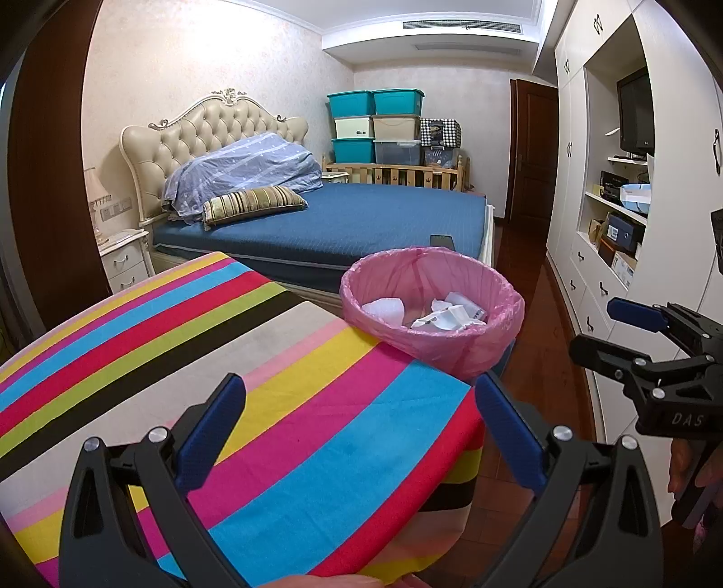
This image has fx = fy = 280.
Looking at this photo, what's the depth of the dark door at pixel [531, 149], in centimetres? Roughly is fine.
~271 centimetres
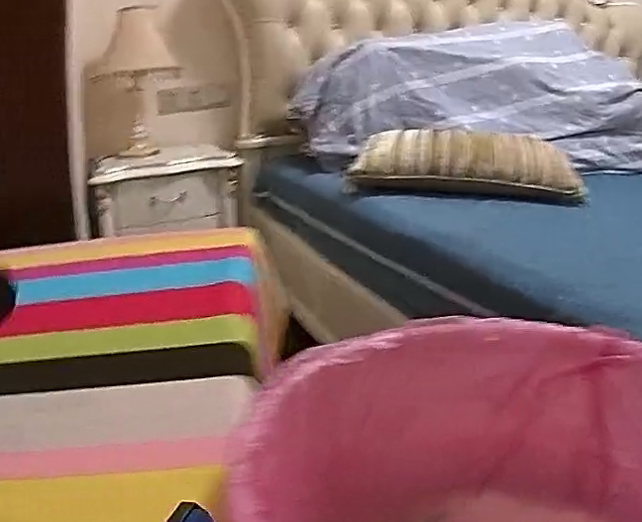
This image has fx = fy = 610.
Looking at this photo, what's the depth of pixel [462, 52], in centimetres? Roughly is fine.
~182 centimetres
